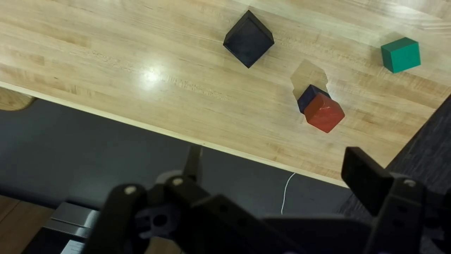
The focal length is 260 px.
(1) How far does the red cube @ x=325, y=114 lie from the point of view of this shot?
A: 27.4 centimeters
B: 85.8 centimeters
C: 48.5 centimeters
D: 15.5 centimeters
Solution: C: 48.5 centimeters
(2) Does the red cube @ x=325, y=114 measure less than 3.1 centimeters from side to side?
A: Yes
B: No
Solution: B: No
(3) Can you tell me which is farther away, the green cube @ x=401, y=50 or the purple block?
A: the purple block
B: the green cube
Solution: A: the purple block
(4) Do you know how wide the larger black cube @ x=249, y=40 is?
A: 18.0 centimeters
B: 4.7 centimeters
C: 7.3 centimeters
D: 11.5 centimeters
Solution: C: 7.3 centimeters
